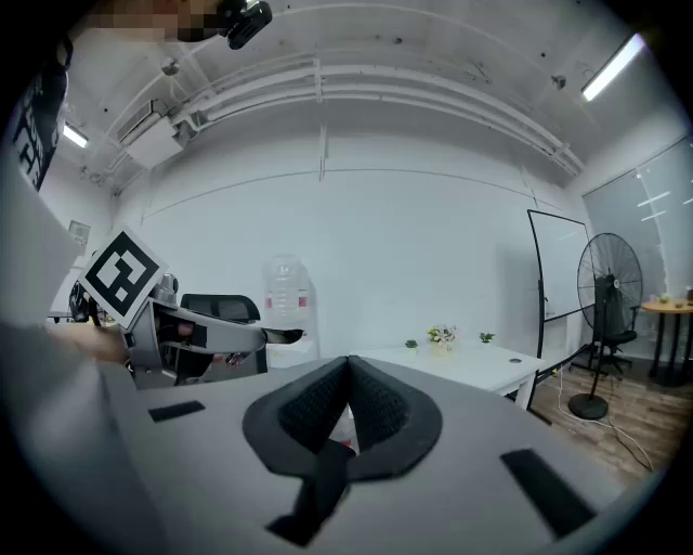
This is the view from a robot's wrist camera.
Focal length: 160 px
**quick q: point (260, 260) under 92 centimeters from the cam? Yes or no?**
no

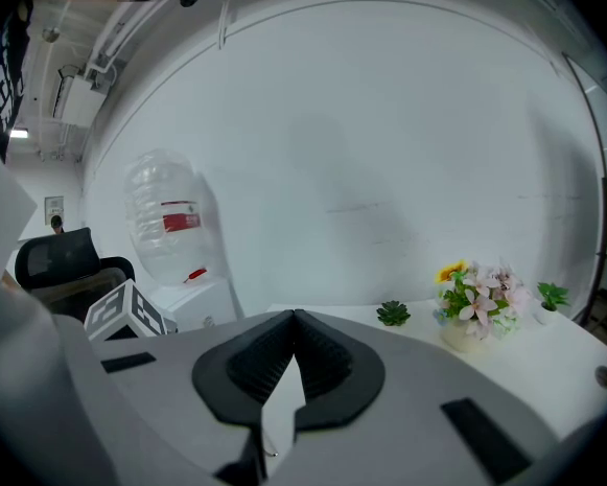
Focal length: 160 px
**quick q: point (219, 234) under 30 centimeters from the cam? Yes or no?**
no

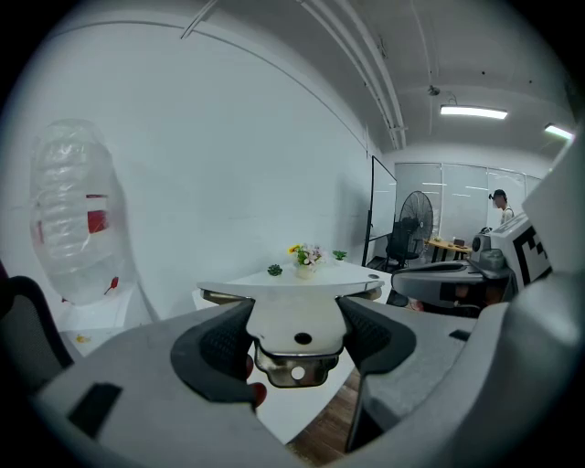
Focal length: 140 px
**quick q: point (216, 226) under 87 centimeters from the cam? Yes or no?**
yes

